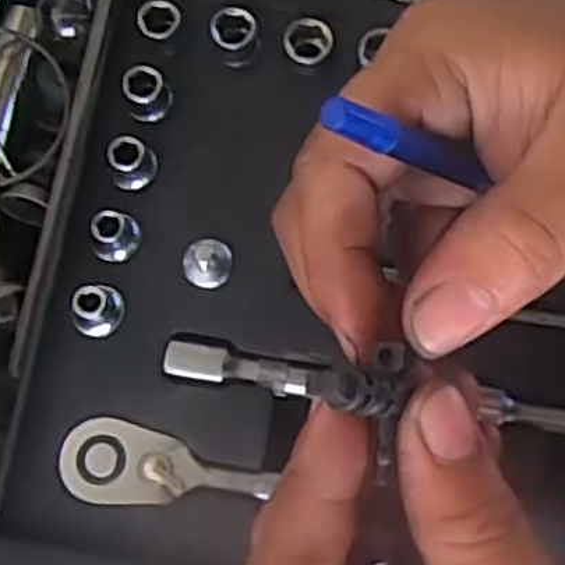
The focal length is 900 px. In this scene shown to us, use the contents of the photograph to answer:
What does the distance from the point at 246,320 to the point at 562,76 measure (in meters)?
0.138

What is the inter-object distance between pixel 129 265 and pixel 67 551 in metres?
0.090

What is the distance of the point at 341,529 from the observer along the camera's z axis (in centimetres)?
18.6

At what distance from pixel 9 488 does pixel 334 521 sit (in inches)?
5.17

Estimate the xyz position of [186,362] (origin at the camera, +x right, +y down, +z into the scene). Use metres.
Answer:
(-0.031, 0.025, 0.291)

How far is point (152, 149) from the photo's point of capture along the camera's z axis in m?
0.309

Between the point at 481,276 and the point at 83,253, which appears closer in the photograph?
the point at 481,276

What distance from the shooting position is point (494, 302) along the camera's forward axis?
18.7 centimetres

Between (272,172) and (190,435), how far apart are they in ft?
0.300

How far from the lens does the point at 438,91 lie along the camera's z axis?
19.7 cm

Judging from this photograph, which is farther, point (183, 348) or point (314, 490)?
point (183, 348)

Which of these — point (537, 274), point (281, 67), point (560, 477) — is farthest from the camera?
point (281, 67)

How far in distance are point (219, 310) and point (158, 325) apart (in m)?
0.020

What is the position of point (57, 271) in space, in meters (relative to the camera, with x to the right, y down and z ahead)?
(-0.074, -0.004, 0.298)

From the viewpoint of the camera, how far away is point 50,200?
0.299 metres

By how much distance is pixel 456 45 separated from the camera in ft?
0.646

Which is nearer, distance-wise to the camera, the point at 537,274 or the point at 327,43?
the point at 537,274

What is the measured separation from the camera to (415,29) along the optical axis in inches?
7.97

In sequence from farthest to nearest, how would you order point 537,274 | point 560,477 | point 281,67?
point 281,67, point 560,477, point 537,274

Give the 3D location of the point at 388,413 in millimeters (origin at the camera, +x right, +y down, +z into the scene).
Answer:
(22, 27, 190)

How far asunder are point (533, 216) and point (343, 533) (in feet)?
0.249

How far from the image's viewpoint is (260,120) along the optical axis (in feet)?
1.017

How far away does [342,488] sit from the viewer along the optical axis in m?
0.187
